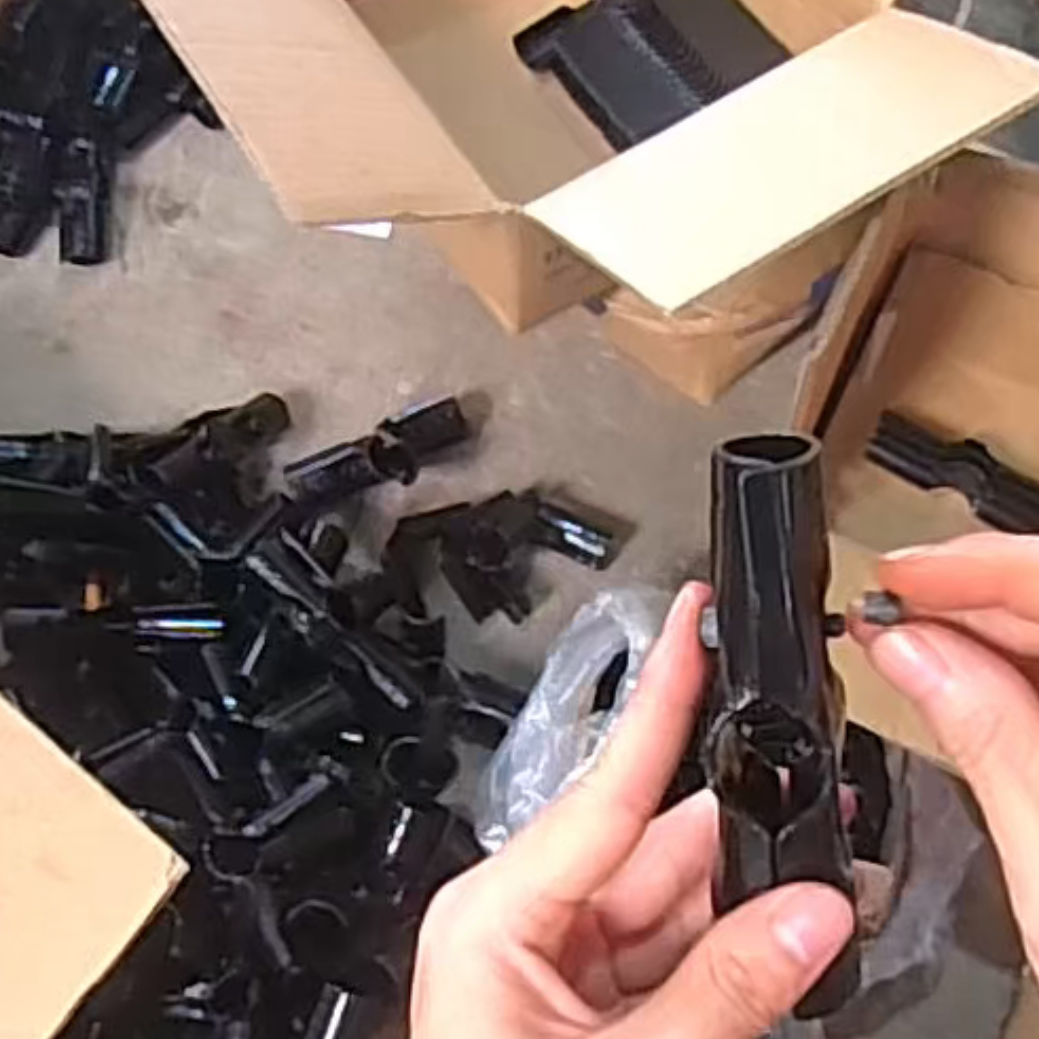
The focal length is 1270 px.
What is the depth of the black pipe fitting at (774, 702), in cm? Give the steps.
Opposite edges: (748, 435), (782, 887)
Real size ≈ 10.0 cm
Size in the image = sqrt((782 - 748)^2 + (887 - 435)^2) = 453 px
Distance from the camera = focal length * real size / size in the image = 1270 * 10.0 / 453 = 28.0 cm
